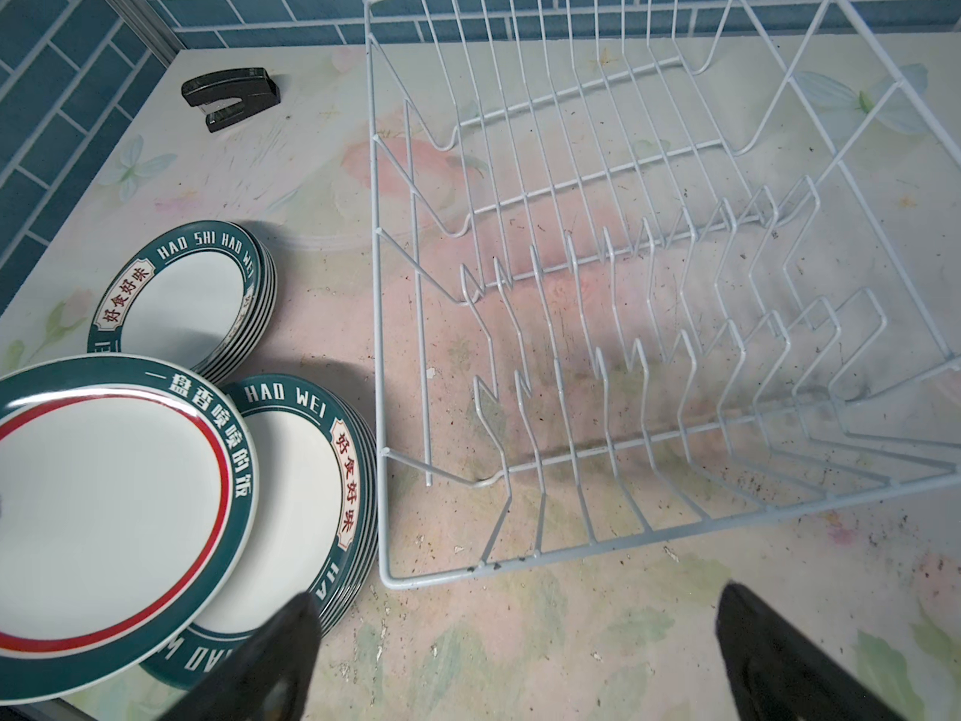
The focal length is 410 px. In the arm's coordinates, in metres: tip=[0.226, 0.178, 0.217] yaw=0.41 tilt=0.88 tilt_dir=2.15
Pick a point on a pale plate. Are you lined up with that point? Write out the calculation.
Pale plate: at (109, 452)
Going straight down, the gripper lands at: (570, 577)
Gap right in the picture ~ -0.299 m
Gap up in the picture ~ 0.075 m
Picture right, in the arm's axes = (cos(yaw), sin(yaw)) = (cos(0.41), sin(0.41)) = (0.917, 0.399)
Picture up, in the arm's axes = (-sin(yaw), cos(yaw)) = (-0.399, 0.917)
Move = gap right * picture right + gap up * picture up = -0.299 * (0.917, 0.399) + 0.075 * (-0.399, 0.917) = (-0.304, -0.051) m
Goal = tip + move = (0.226, 0.178) + (-0.304, -0.051) = (-0.078, 0.127) m
Distance to move = sqrt((-0.304)**2 + (-0.051)**2) = 0.308 m
Lined up (within 0.02 m)? 0.308 >= 0.02, so no
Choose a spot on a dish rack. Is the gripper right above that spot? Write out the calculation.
Dish rack: at (674, 354)
Going straight down, the gripper lands at: (570, 577)
Gap right in the picture ~ 0.091 m
Gap up in the picture ~ 0.150 m
Picture right, in the arm's axes = (cos(yaw), sin(yaw)) = (cos(0.41), sin(0.41)) = (0.917, 0.399)
Picture up, in the arm's axes = (-sin(yaw), cos(yaw)) = (-0.399, 0.917)
Move = gap right * picture right + gap up * picture up = 0.091 * (0.917, 0.399) + 0.150 * (-0.399, 0.917) = (0.024, 0.174) m
Goal = tip + move = (0.226, 0.178) + (0.024, 0.174) = (0.250, 0.352) m
Distance to move = sqrt(0.024**2 + 0.174**2) = 0.176 m
Lined up (within 0.02 m)? 0.176 >= 0.02, so no
